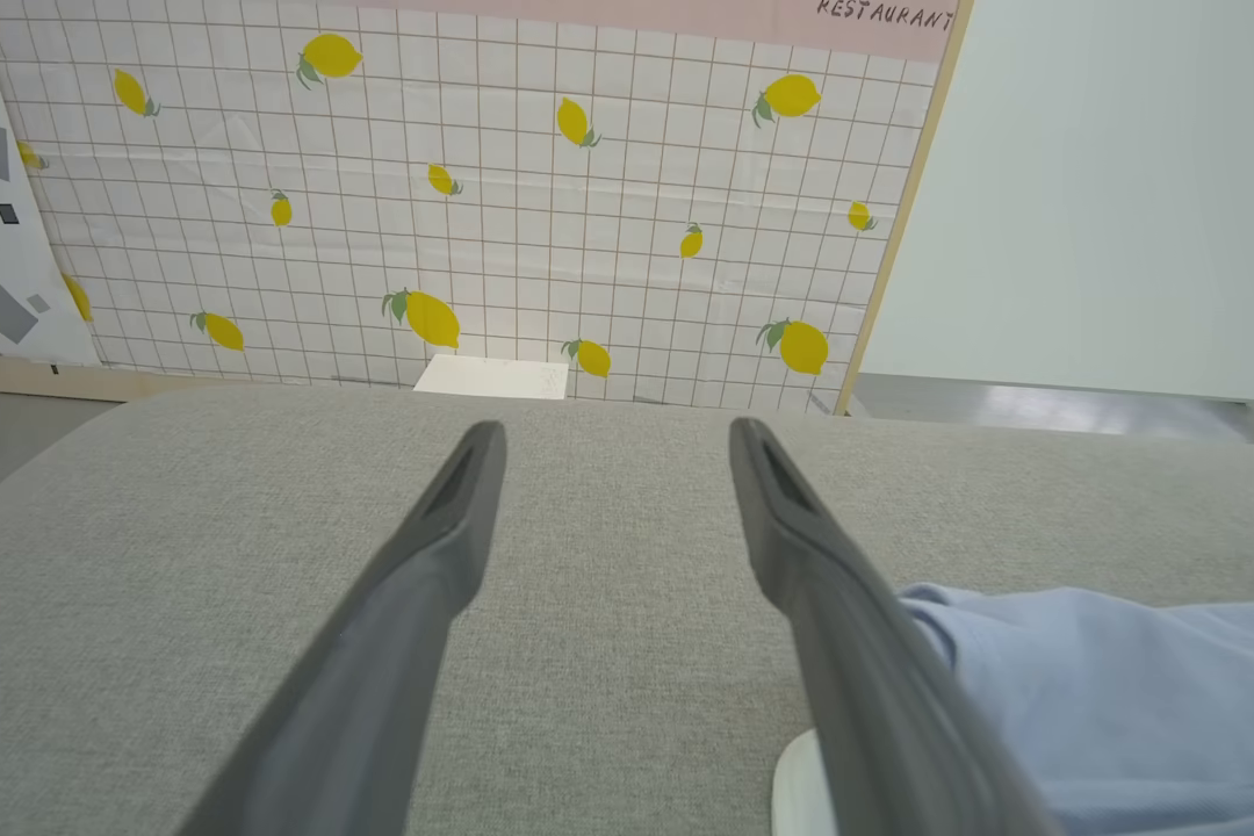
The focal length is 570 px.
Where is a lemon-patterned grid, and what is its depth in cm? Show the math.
Position in the image: (670, 236)
Edges: (30, 173), (888, 234)
Apparent size = √((888 - 30)² + (234 - 173)²) = 860 px
Physical size ≈ 123.5 cm
Distance from the camera = focal length × physical size / apparent size = 570 × 123.5 / 860 = 81.9 cm
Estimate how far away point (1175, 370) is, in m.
1.10
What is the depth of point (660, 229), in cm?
80.6
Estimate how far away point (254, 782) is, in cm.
5.0
